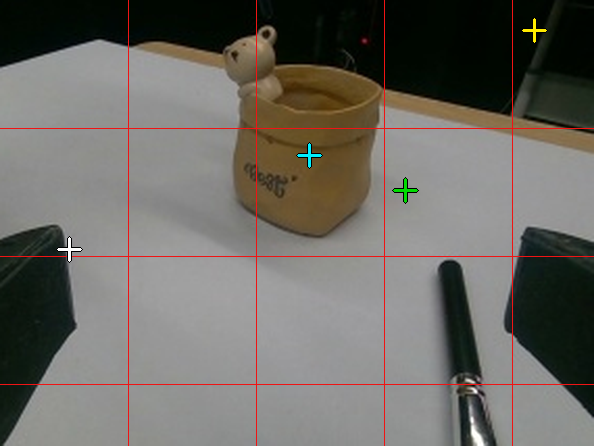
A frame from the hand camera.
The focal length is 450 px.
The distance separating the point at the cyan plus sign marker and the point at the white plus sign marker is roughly 148 millimetres.
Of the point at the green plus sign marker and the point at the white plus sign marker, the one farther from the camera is the point at the green plus sign marker.
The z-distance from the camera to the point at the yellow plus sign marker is 1474 millimetres.
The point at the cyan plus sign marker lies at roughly 237 millimetres from the camera.
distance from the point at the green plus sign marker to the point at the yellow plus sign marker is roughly 1448 millimetres
